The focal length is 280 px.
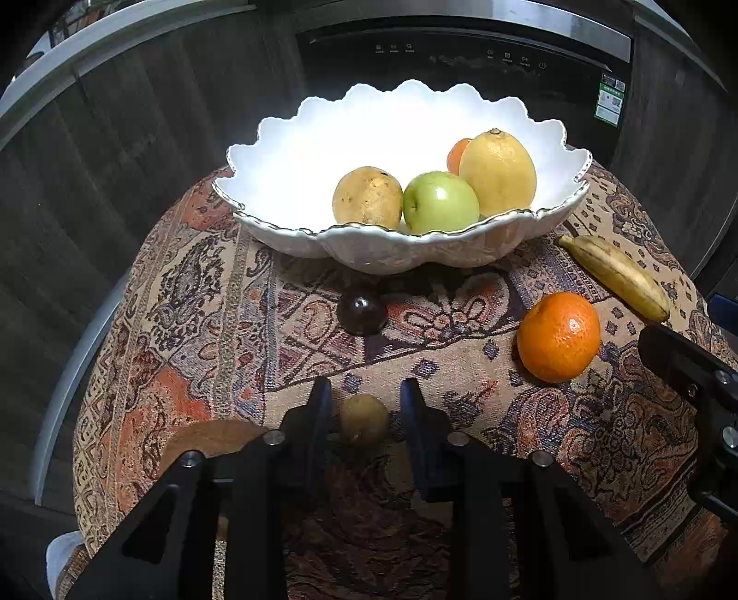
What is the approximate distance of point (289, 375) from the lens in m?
0.148

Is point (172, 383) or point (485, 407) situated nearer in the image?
point (485, 407)

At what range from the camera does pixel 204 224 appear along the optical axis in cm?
25.1

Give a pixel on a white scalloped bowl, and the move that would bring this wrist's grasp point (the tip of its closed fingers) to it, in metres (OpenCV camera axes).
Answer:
(285, 175), offset (-0.071, -0.158, 0.094)

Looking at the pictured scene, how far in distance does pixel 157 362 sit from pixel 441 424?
0.191m

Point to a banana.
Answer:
(615, 277)

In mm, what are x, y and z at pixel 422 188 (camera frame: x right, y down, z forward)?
(32, -71, 148)

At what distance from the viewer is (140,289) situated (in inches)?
8.27

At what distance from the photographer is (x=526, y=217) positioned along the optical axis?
0.320ft

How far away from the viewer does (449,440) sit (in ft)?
0.252

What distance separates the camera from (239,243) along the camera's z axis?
220mm

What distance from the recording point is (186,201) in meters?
0.297

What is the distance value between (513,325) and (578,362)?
0.171 feet

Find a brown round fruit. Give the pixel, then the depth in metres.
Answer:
[211, 439], 0.090 metres

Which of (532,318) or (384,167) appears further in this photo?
(384,167)

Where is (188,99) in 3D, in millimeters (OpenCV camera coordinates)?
(-284, -343, 288)

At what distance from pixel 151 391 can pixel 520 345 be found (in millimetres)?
227

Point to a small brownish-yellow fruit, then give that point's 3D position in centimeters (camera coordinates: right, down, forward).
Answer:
[365, 418], at (0.0, 4.4, 11.4)

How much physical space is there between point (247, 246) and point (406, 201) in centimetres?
13.6

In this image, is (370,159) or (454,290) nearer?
(454,290)

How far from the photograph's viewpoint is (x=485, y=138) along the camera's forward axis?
0.458ft
